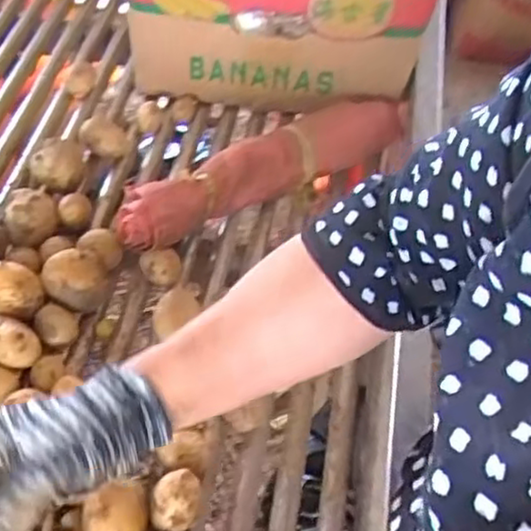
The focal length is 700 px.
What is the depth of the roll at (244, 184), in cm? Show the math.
Opposite edges: (116, 230), (407, 111)
Actual span ≈ 28.8 cm
Span in pixels = √((407 - 116)² + (230 - 111)²) = 314 px
Distance from the camera = focal length · actual span / span in pixels = 700 · 28.8 / 314 = 64.2 cm
